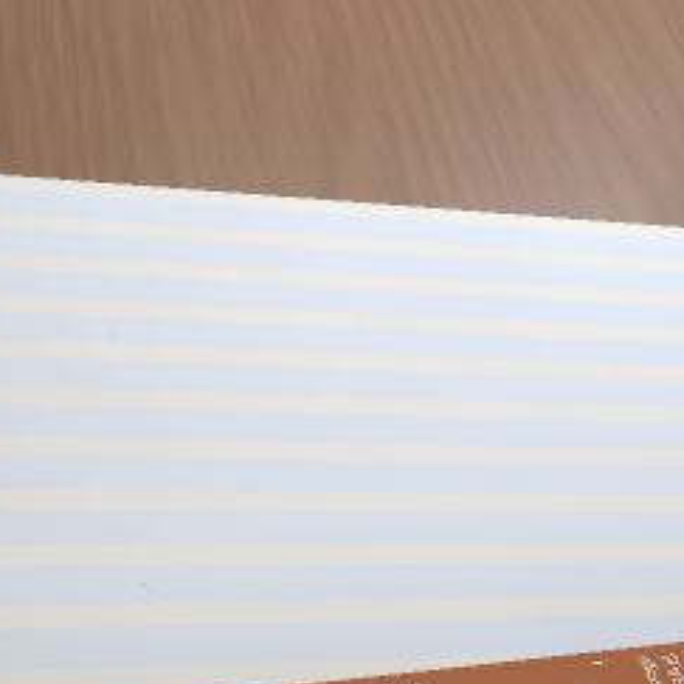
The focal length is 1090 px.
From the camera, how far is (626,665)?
0.21m

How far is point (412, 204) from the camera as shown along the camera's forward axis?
32.4 cm

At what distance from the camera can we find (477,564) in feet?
0.79

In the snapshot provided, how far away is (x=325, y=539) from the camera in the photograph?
23.8cm

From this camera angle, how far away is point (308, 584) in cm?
23.0

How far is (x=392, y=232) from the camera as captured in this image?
0.31 metres

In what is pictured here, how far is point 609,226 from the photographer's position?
1.099ft

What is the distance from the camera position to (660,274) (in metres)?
0.33

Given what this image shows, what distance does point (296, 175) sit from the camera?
0.32 metres
